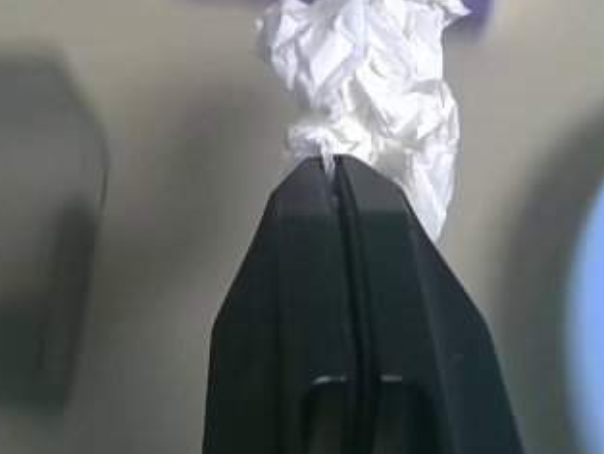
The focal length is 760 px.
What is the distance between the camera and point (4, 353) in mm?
215

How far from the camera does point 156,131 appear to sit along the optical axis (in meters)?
0.242

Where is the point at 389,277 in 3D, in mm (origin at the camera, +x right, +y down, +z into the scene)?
(11, 6, 96)

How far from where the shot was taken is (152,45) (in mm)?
255

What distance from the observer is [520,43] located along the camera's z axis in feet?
0.814

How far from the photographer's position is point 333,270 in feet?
0.317

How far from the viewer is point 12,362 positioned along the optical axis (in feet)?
0.702

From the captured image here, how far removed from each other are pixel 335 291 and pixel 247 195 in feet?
0.460

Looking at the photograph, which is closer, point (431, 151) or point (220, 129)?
point (431, 151)

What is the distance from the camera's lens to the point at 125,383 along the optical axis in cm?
21.1

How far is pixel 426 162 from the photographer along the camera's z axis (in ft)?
0.450

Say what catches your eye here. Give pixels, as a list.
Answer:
- white wad (374, 72)

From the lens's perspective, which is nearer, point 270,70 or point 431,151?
point 431,151

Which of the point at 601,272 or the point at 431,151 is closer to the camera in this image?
the point at 431,151

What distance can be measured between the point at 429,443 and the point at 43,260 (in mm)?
171

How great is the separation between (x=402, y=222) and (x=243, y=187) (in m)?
0.131

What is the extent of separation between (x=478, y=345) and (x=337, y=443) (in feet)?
0.063

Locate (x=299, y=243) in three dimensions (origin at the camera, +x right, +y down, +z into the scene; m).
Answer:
(0.000, 0.002, 0.101)
